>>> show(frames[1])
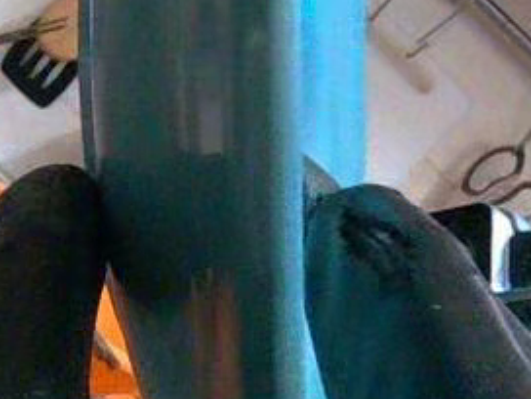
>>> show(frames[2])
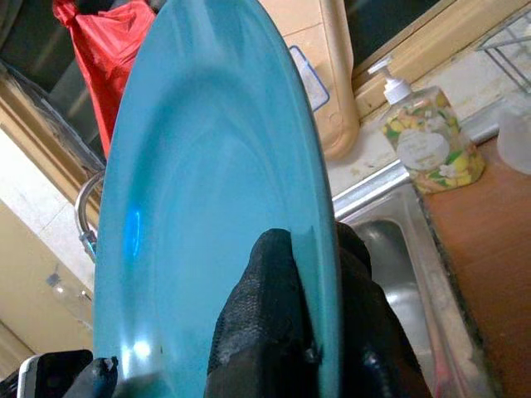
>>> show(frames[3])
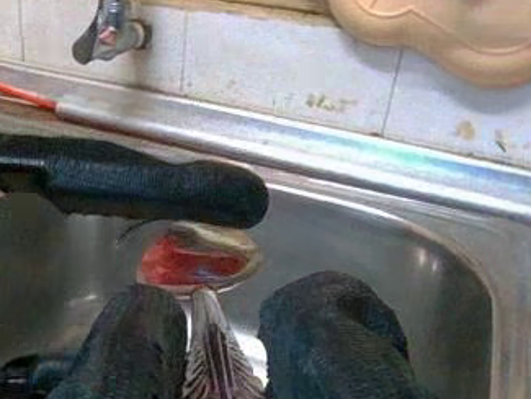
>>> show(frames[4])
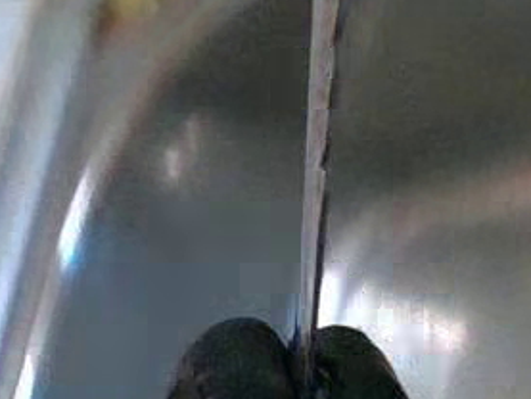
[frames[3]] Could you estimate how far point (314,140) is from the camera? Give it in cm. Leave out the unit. 55.6
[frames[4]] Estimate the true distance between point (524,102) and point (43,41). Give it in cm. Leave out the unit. 26.0
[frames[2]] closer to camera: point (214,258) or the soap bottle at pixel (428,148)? point (214,258)
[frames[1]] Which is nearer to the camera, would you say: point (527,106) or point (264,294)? point (264,294)
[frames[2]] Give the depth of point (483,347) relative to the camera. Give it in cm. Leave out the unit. 22.8
